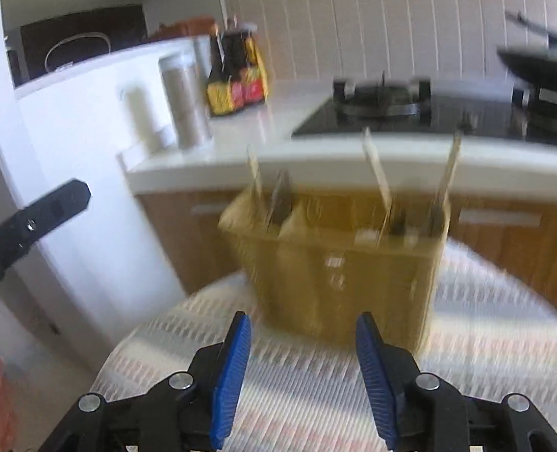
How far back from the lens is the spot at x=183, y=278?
76.9 centimeters
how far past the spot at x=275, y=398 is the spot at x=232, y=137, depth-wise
35.9 centimeters
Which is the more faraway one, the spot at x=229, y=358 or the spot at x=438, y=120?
The spot at x=438, y=120
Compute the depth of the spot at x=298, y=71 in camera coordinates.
93.8 centimeters
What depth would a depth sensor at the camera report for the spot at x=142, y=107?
63.1 centimeters
